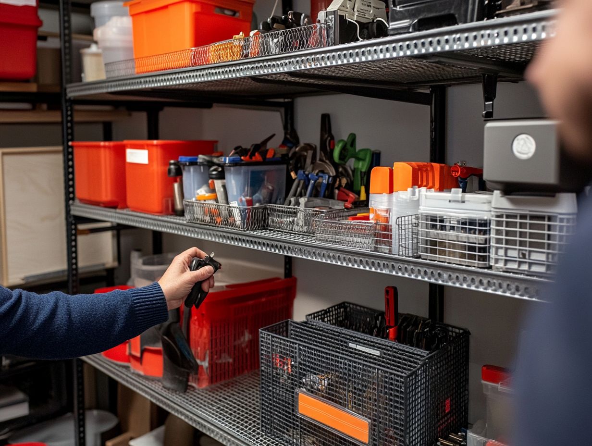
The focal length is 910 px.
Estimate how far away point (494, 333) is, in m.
2.44
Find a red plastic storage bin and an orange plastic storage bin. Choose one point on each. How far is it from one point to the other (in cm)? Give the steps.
Red plastic storage bin: at (236, 327), depth ≈ 277.0 cm
Orange plastic storage bin: at (154, 172), depth ≈ 271.9 cm
Gap in the image plane ≈ 52.8 cm
Depth gap = 277.0 - 271.9 = 5.1 cm
Straight-line distance = √(gap in the image plane² + depth gap²) = √(52.8² + 5.1²) = 53.0 cm
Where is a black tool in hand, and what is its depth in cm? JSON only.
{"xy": [196, 288], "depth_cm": 233.6}
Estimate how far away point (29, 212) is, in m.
3.17
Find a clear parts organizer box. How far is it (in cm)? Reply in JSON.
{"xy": [455, 227], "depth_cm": 193.4}
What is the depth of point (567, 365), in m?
1.27
